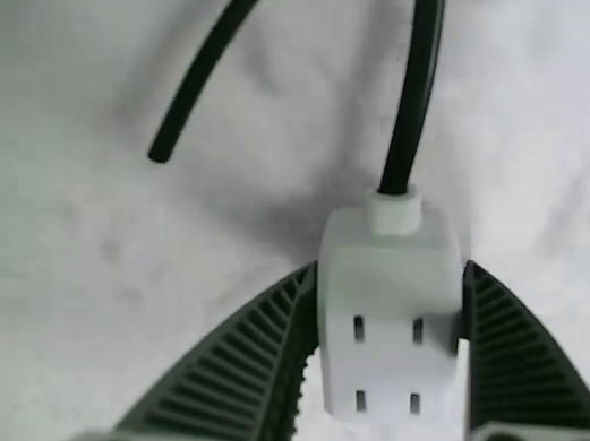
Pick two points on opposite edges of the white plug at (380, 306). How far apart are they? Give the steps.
True size: about 2.8 cm
Opposite edges: (318, 306), (461, 306)
Size in pixels = 461 - 318 = 143 px
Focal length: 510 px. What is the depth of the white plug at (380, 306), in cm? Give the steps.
Distance = focal length * true size / size in pixels = 510 * 2.8 / 143 = 10.0 cm
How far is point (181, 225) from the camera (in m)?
0.14
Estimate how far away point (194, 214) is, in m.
0.13
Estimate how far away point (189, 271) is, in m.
0.14
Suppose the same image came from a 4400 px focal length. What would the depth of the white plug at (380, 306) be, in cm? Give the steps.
Distance = focal length * true size / size in pixels = 4400 * 2.8 / 143 = 86.2 cm
